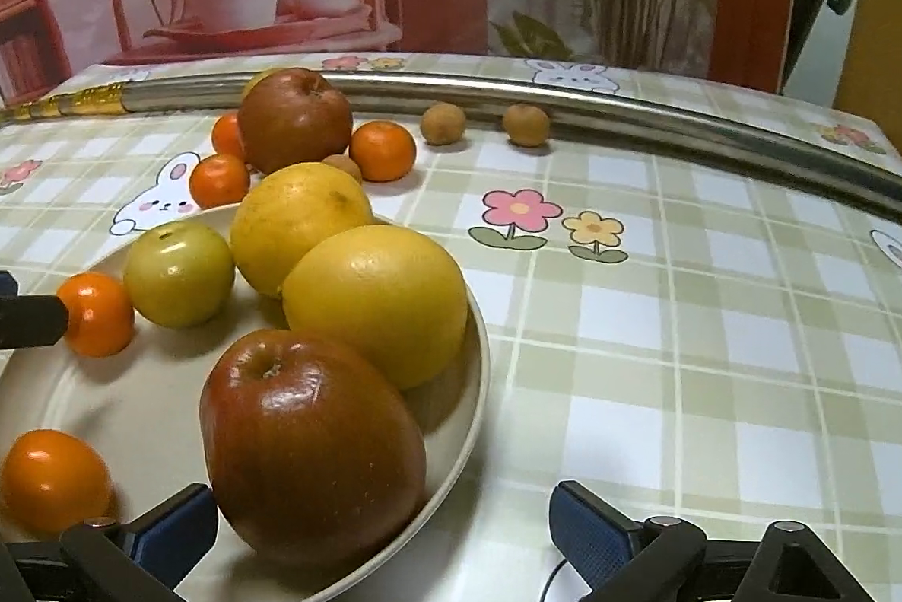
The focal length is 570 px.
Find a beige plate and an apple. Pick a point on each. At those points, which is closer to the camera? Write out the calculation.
Beige plate: at (134, 402), depth: about 22.3 cm
Apple: at (312, 447), depth: about 14.0 cm
Comparison: 14.0 < 22.3
Answer: apple
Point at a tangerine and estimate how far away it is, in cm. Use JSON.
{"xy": [96, 302], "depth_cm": 21.7}
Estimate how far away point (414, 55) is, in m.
0.482
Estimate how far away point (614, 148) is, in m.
0.336
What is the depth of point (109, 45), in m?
0.739
